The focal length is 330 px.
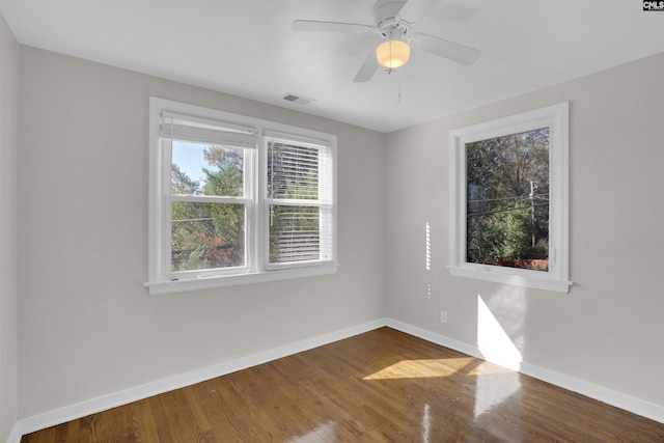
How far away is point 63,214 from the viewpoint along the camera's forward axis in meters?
2.29

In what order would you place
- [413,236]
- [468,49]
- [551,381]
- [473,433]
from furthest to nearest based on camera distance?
[413,236] > [551,381] > [473,433] > [468,49]

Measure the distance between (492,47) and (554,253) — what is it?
177 cm

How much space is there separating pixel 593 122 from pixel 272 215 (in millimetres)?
2821

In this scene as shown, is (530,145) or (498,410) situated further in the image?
(530,145)

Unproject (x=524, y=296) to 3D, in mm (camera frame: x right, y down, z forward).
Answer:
(1736, 674, 2984)

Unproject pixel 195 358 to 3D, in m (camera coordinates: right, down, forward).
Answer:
(-1.16, 1.17, 2.81)

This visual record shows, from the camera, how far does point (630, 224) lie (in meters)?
2.40

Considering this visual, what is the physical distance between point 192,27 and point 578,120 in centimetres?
292

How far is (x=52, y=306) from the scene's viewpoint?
224cm

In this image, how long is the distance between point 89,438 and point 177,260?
4.14 ft

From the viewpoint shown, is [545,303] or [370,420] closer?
[370,420]

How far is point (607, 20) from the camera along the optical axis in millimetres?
1878

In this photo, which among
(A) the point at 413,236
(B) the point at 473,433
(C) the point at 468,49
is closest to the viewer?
(C) the point at 468,49

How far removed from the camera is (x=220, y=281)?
9.61 feet

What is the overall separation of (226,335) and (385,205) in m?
2.46

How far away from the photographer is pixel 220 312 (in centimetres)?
295

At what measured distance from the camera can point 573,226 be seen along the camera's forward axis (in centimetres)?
270

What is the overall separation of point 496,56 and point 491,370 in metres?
2.63

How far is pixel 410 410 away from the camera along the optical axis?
241 centimetres

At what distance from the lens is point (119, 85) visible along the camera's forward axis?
8.15 feet

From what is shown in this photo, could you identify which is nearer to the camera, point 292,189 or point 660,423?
point 660,423

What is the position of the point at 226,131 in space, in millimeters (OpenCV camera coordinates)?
(-955, -819, 3000)
